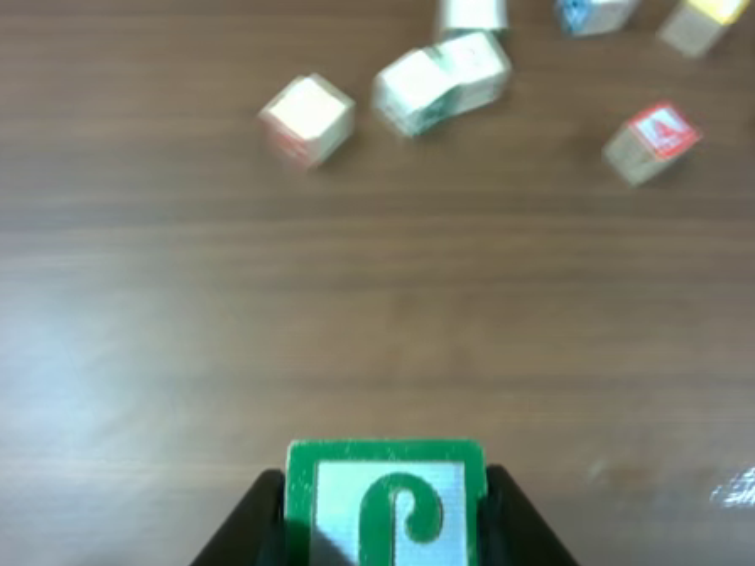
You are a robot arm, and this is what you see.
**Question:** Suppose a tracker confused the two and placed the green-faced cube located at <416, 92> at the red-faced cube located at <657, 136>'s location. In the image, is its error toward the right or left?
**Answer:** right

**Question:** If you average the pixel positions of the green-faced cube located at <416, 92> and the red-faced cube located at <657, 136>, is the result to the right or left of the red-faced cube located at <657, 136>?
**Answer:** left

